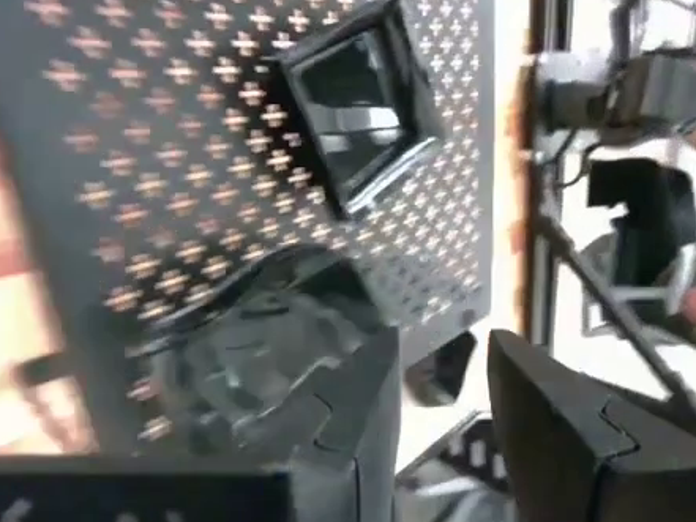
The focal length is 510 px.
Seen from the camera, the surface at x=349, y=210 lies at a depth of 199 mm.
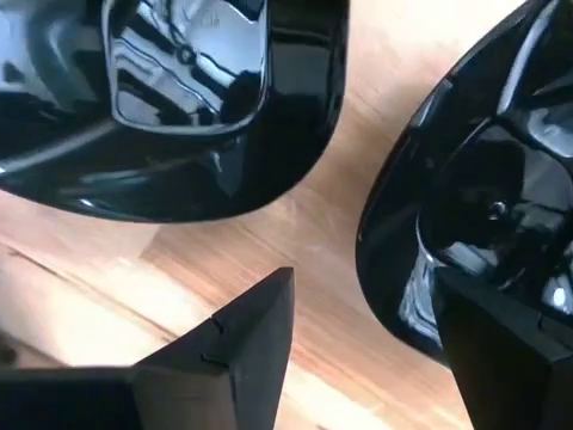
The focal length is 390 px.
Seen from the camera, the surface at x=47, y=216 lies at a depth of 136 mm.
